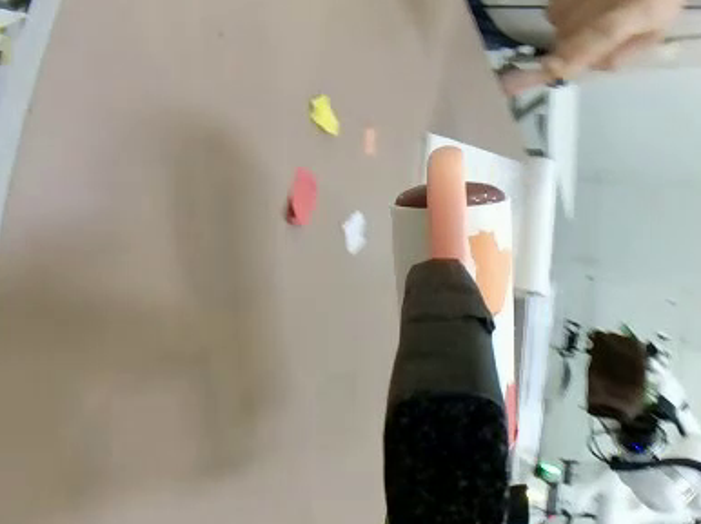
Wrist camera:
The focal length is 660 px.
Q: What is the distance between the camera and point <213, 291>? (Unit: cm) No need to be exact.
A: About 25 centimeters.
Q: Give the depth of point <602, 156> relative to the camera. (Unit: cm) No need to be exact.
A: About 395 centimeters.
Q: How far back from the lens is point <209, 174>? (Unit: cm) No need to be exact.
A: About 25 centimeters.
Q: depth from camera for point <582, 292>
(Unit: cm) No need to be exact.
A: About 399 centimeters.
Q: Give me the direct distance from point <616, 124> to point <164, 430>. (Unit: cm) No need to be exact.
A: About 383 centimeters.
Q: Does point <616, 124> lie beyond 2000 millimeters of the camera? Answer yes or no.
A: Yes.
